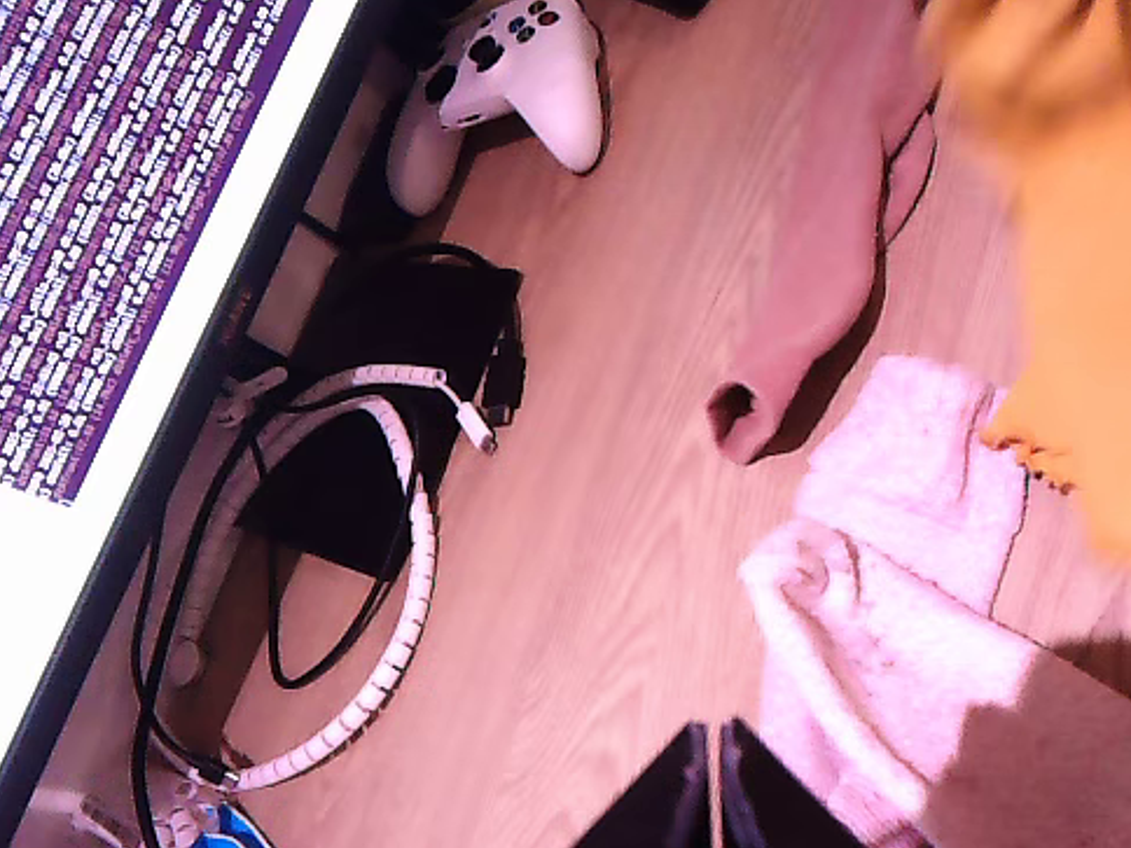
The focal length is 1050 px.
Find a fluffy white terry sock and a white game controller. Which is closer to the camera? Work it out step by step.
Fluffy white terry sock: at (942, 678), depth ≈ 32.7 cm
White game controller: at (510, 71), depth ≈ 56.1 cm
Comparison: 32.7 < 56.1
Closer: fluffy white terry sock
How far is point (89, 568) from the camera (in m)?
0.472
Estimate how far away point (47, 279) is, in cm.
44.1
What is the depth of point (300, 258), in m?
0.661
